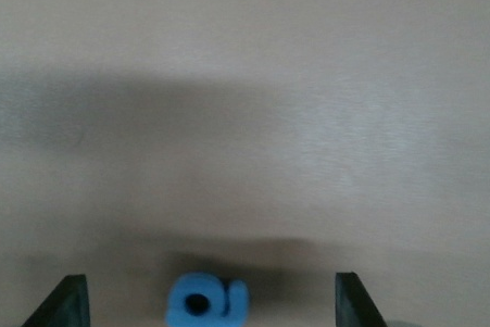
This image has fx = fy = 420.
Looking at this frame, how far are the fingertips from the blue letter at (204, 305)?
1.7 cm
